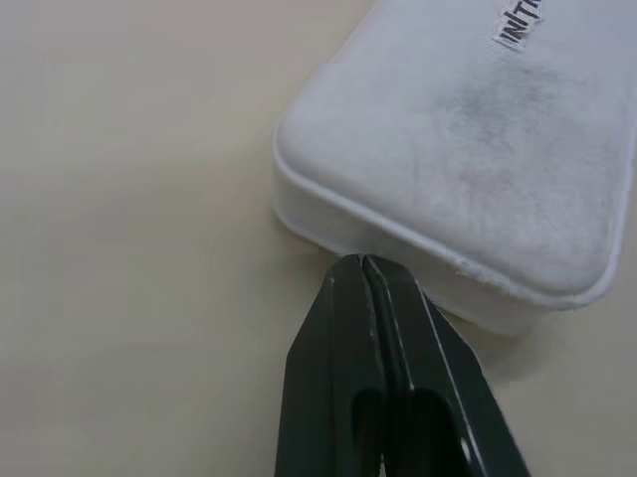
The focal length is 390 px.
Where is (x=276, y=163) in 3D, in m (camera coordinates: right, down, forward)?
(-0.010, -0.018, 0.095)

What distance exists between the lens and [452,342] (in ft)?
0.21

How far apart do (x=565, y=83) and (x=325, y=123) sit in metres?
0.07

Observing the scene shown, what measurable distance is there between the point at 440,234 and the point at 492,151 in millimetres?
27

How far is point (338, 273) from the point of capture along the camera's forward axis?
79mm

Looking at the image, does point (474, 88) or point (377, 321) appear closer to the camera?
point (377, 321)

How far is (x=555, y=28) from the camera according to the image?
0.396 ft

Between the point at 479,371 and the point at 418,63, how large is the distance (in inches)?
3.25

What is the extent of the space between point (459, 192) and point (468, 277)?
0.02 meters

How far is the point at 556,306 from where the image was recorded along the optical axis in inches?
3.19

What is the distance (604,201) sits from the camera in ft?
0.30

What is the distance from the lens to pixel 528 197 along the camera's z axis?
0.09m

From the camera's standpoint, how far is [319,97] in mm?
97

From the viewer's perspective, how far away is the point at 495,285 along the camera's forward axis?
0.272ft

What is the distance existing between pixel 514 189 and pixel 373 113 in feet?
0.12

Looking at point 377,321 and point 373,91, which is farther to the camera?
point 373,91

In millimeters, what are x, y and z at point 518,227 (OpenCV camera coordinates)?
(43, -3, 85)

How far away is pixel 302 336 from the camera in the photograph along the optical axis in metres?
0.07

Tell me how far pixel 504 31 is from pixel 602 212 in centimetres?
6.3

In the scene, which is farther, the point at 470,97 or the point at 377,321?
the point at 470,97

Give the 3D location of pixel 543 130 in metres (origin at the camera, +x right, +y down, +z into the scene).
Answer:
(0.057, -0.028, 0.098)
